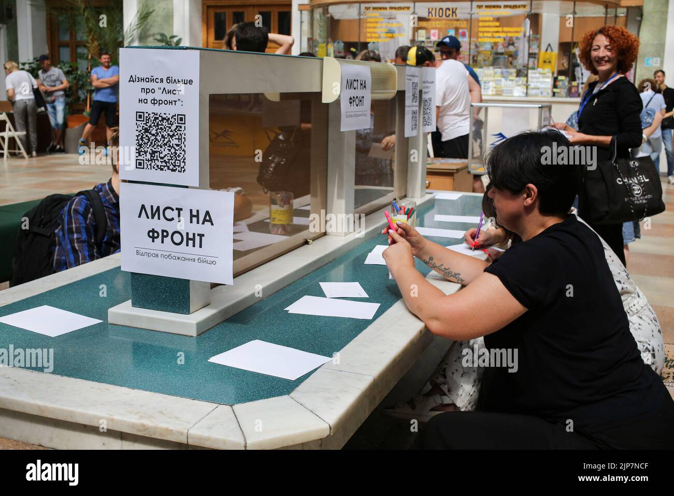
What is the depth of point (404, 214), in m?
2.834
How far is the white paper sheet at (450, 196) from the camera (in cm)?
476.2
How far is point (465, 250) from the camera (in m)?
3.256
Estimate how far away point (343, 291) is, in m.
2.684
